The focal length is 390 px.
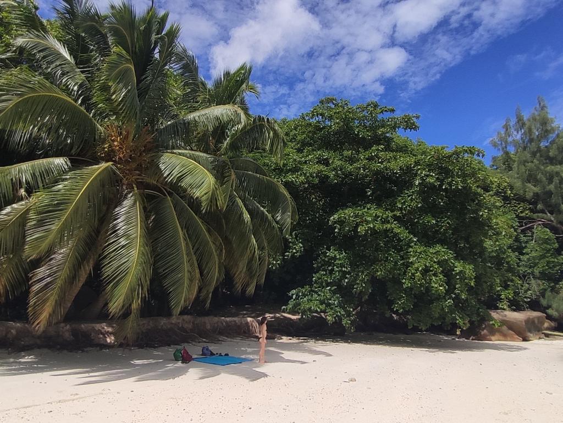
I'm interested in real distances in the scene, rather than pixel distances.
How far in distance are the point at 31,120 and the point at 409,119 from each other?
504 inches

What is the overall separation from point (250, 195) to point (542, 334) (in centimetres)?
1700

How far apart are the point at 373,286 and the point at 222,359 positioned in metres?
7.19

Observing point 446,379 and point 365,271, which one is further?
point 365,271

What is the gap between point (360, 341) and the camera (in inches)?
583

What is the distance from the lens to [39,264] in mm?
7965

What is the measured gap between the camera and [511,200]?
22.6 metres

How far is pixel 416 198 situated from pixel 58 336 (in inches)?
429

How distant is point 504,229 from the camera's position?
1468 centimetres

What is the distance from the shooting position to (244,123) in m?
9.34

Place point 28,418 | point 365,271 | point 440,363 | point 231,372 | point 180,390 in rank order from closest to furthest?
point 28,418 < point 180,390 < point 231,372 < point 440,363 < point 365,271

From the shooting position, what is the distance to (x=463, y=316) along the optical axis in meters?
12.9

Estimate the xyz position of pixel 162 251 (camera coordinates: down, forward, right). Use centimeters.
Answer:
(85, 830, -251)

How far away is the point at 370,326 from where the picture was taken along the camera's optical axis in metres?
18.4

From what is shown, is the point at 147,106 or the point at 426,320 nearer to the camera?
the point at 147,106

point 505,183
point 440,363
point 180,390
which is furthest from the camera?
point 505,183

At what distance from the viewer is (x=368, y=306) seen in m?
15.6

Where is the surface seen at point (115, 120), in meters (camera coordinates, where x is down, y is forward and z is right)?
(-2.02, 8.73, -3.67)

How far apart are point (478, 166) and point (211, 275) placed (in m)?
9.89

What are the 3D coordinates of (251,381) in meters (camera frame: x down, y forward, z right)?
(3.11, 7.20, -0.55)

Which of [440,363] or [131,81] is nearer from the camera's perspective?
[131,81]

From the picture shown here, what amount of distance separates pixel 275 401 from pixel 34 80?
22.8ft

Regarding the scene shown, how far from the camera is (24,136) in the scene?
8125 mm
